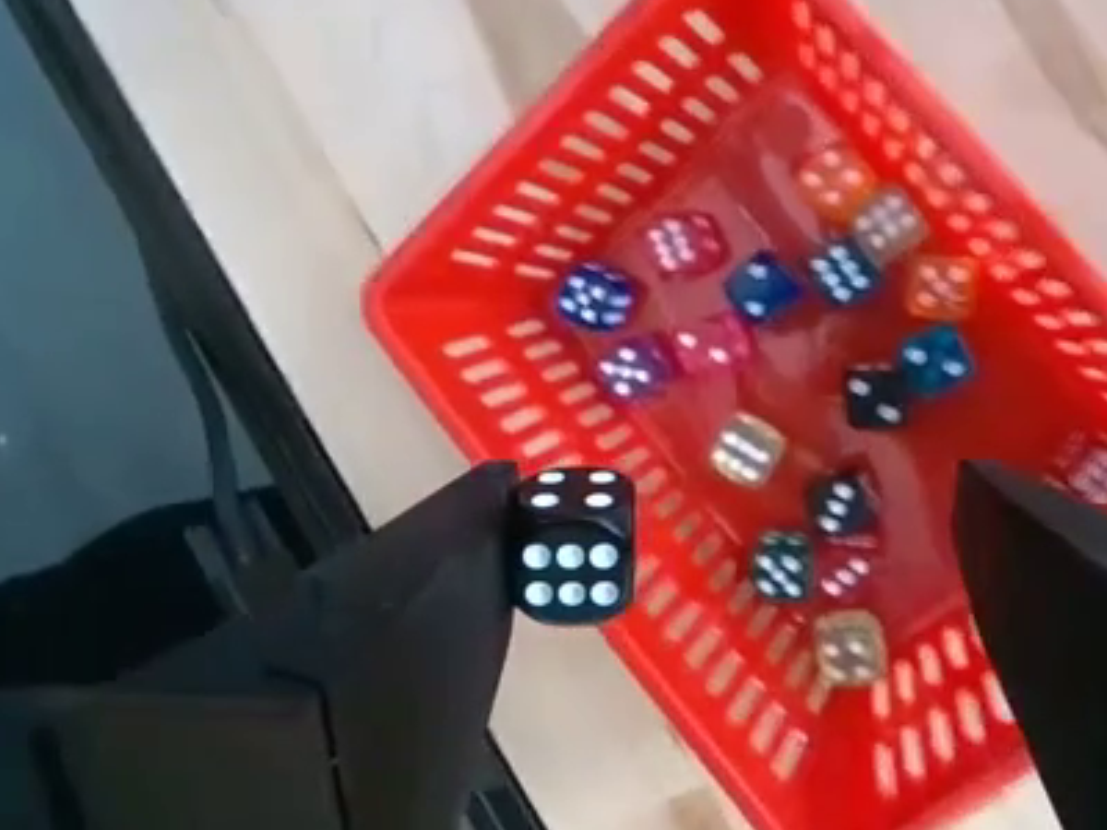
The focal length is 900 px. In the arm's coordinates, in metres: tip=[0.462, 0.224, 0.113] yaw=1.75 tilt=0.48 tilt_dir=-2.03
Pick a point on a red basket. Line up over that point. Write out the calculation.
Red basket: pixel (737, 76)
Going straight down, the gripper lands at: (883, 387)
Gap right in the image ≈ -0.034 m
Gap up in the image ≈ 0.070 m
Image right, in the arm's axes = (cos(yaw), sin(yaw)) = (cos(1.75), sin(1.75)) = (-0.178, 0.984)
Image up, in the arm's axes = (-sin(yaw), cos(yaw)) = (-0.984, -0.178)
Move = gap right × image right + gap up × image up = -0.034 × (-0.178, 0.984) + 0.070 × (-0.984, -0.178) = (-0.063, -0.046) m
New position = tip + move = (0.462, 0.224) + (-0.063, -0.046) = (0.399, 0.178) m
Distance to move = √((-0.063)² + (-0.046)²) = 0.078 m
Lined up before moving (within 0.02 m)? 0.078 ≥ 0.02, so no
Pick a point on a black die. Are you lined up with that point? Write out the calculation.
Black die: pixel (571, 563)
Going straight down, the gripper lands at: (883, 387)
Gap right in the image ≈ -0.014 m
Gap up in the image ≈ -0.005 m
Image right, in the arm's axes = (cos(yaw), sin(yaw)) = (cos(1.75), sin(1.75)) = (-0.178, 0.984)
Image up, in the arm's axes = (-sin(yaw), cos(yaw)) = (-0.984, -0.178)
Move = gap right × image right + gap up × image up = -0.014 × (-0.178, 0.984) + (-0.005) × (-0.984, -0.178) = (0.007, -0.013) m
New position = tip + move = (0.462, 0.224) + (0.007, -0.013) = (0.469, 0.211) m
Distance to move = √(0.007² + (-0.013)²) = 0.015 m
Lined up (within 0.02 m)? 0.015 < 0.02, so yes
